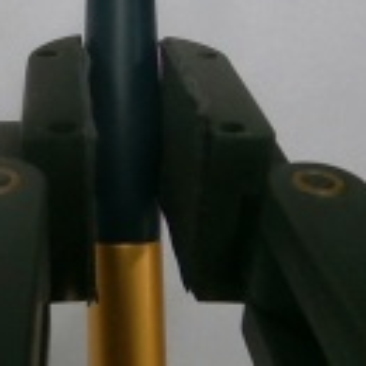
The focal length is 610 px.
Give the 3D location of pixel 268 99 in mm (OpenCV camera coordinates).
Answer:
(26, -26, 196)

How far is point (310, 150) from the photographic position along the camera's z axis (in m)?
0.198

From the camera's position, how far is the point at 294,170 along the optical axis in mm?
86

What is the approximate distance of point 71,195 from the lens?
0.274 feet

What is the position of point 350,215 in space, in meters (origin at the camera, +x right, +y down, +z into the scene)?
(0.019, 0.004, 0.077)

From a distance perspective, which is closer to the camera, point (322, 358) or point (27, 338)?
point (27, 338)

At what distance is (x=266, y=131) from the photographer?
0.086 m

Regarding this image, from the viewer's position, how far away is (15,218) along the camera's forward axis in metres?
0.070

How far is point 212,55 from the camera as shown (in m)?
0.108

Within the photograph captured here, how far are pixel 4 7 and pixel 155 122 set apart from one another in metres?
0.097

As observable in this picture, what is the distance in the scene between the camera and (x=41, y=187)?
0.075 m

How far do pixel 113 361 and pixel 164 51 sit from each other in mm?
53

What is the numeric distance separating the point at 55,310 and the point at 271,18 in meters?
0.113

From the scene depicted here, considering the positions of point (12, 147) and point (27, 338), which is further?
point (12, 147)

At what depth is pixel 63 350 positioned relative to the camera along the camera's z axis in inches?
6.62

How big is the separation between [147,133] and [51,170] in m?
0.024

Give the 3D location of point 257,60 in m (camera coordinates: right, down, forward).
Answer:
(0.023, -0.039, 0.197)

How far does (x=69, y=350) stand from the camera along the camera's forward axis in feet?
0.553

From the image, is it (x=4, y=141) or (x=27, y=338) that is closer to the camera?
(x=27, y=338)

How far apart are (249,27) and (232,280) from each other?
0.123m
